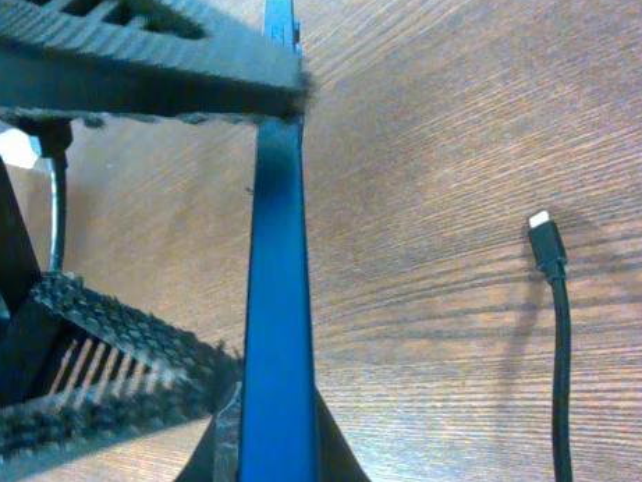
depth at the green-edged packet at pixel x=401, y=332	not in frame
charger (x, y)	x=545, y=245
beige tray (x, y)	no beige tray in view
